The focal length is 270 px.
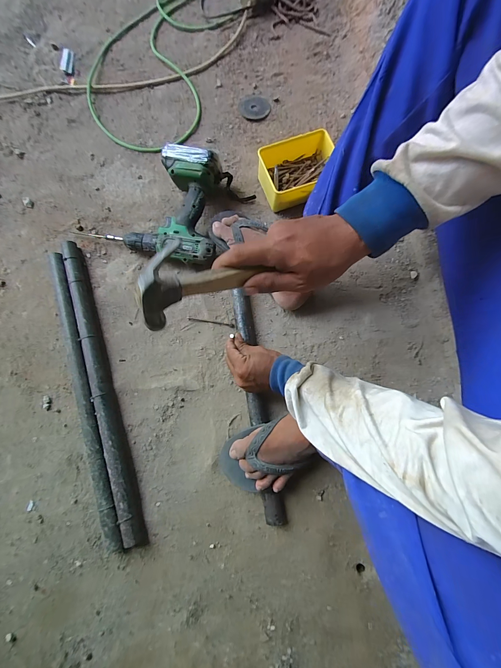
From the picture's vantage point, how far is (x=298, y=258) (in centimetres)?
26.9

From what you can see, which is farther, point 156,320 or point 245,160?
point 245,160

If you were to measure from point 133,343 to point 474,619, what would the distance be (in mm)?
570

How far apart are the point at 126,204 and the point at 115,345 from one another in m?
0.33

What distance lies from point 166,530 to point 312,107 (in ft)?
3.19

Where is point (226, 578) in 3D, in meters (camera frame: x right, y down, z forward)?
(-0.041, 0.419, 0.465)

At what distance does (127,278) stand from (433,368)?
0.65 metres

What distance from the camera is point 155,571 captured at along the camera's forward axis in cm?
47.0

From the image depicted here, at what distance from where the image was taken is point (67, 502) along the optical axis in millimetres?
496

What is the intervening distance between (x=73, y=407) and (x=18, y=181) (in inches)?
21.76

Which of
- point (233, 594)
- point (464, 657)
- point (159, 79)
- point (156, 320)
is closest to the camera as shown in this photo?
point (464, 657)

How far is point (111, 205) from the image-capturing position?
62.1 centimetres

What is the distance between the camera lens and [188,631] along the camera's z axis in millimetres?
450

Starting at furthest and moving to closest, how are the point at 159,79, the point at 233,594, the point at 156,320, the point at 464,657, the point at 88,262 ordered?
the point at 159,79 > the point at 88,262 > the point at 233,594 > the point at 156,320 > the point at 464,657

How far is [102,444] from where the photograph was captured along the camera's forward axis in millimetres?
493

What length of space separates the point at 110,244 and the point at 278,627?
30.87 inches

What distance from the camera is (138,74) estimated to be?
0.69 metres

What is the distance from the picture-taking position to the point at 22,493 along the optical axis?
500 mm

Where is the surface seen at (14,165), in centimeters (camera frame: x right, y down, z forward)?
(-56.6, -40.5, 65.2)

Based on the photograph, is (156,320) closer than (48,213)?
Yes

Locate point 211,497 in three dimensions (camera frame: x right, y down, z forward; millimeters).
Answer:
(-71, 297, 492)

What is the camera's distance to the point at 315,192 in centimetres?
42.5

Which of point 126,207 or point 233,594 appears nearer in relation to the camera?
point 233,594
